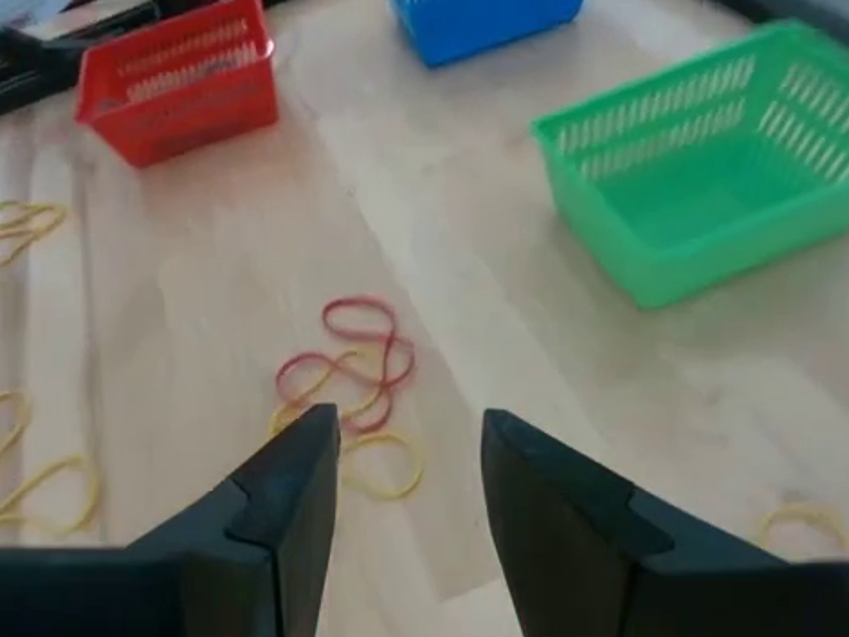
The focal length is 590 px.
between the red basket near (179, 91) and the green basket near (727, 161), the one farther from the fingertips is the red basket.
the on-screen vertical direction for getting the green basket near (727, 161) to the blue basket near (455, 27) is up
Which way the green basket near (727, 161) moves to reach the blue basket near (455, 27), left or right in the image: left.
